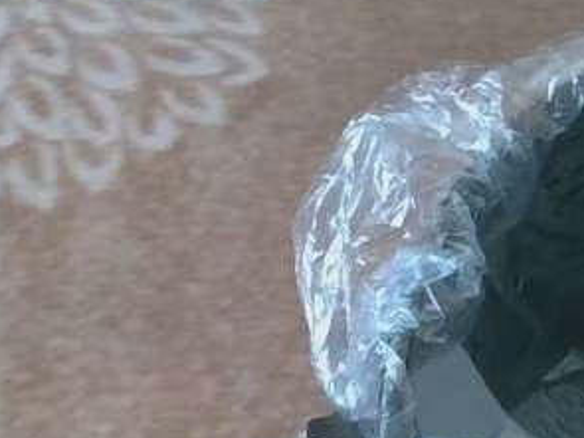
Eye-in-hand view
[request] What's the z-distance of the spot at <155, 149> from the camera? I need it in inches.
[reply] The spot at <155, 149> sits about 22.2 inches away.
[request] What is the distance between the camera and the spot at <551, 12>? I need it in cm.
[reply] 68.7 centimetres from the camera.
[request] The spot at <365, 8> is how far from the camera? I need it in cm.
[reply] Estimated at 66.5 centimetres.
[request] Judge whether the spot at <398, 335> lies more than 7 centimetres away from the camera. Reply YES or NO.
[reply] YES
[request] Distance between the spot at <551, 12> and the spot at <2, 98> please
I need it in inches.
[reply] roughly 18.2 inches
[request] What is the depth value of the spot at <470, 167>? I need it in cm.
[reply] The depth is 16.8 centimetres.
